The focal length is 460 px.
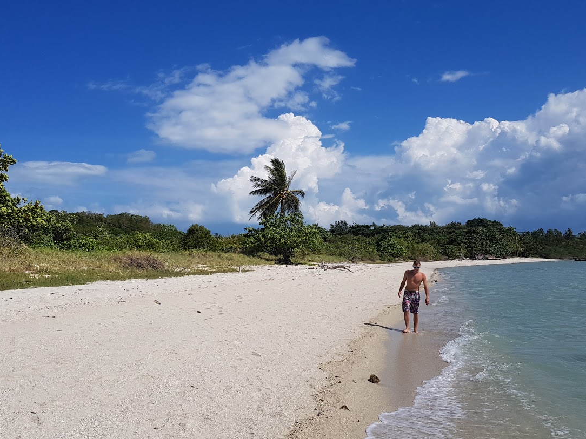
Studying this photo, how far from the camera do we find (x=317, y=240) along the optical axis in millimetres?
39780

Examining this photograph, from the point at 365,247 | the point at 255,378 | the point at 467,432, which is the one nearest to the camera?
the point at 467,432

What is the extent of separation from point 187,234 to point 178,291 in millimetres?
25178

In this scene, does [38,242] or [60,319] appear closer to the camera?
[60,319]

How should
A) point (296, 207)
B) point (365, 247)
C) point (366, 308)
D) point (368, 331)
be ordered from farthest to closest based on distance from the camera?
point (365, 247)
point (296, 207)
point (366, 308)
point (368, 331)

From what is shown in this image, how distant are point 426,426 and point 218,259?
27.4m

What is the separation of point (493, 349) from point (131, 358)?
7.49 metres

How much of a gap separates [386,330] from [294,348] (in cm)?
416

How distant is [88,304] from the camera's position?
11309 mm

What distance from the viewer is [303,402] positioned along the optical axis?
589cm

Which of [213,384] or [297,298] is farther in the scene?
[297,298]

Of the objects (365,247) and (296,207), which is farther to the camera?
(365,247)

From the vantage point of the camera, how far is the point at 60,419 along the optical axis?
15.0 feet

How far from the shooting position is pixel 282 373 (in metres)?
6.93

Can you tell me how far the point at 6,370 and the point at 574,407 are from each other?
7423 mm

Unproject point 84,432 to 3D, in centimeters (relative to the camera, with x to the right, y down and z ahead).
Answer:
(-193, 198, 432)

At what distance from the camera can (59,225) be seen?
28.5 meters

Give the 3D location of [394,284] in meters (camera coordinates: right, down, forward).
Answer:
(5.92, 3.80, 26.78)

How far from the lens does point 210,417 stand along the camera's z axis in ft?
16.3

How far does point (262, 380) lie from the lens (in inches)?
254

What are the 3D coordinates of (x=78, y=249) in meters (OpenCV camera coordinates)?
(-12.26, 1.77, 26.71)

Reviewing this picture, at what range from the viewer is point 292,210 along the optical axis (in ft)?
150

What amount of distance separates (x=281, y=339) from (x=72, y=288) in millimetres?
9058
